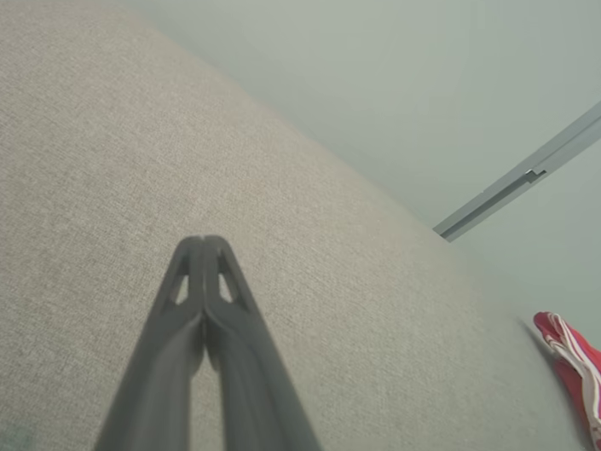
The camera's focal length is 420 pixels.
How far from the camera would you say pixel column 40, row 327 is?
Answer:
Roughly 16.0 centimetres from the viewpoint.
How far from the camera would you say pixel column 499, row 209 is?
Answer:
Roughly 97.3 centimetres from the viewpoint.
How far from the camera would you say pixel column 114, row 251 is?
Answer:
Roughly 20.2 centimetres from the viewpoint.
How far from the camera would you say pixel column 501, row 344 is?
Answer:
Roughly 47.0 centimetres from the viewpoint.
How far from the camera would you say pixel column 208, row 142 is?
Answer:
Roughly 32.3 centimetres from the viewpoint.
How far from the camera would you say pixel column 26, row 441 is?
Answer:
Roughly 14.2 centimetres from the viewpoint.
